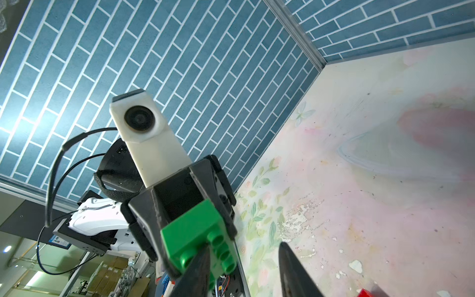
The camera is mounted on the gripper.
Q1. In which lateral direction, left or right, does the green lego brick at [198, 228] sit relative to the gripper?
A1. Easy: left.

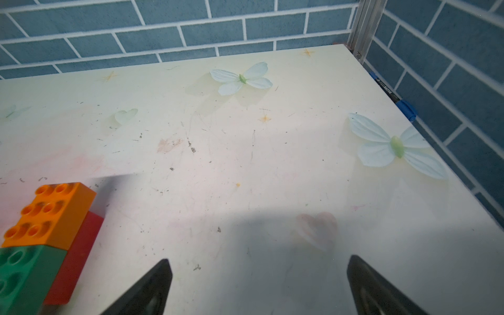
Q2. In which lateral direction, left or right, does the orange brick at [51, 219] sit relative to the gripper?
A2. Easy: left.

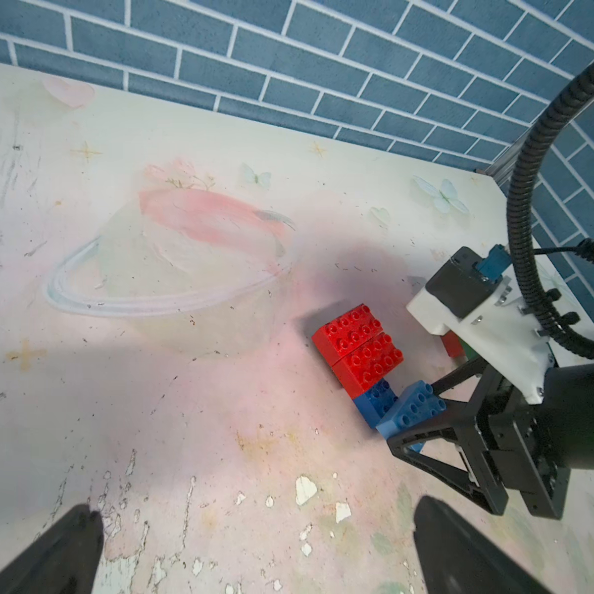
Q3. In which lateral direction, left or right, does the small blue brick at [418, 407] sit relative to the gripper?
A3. Easy: right.

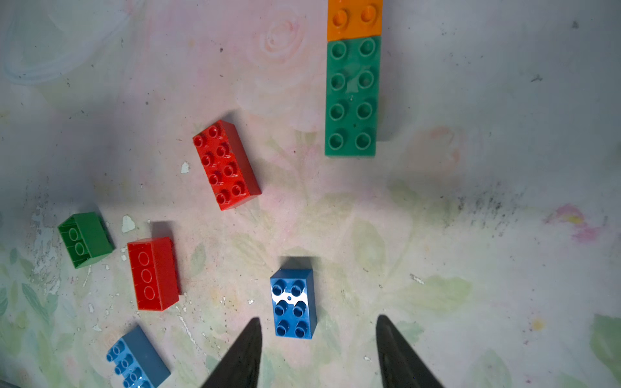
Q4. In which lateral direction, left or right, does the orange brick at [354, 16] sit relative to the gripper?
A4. Easy: right.

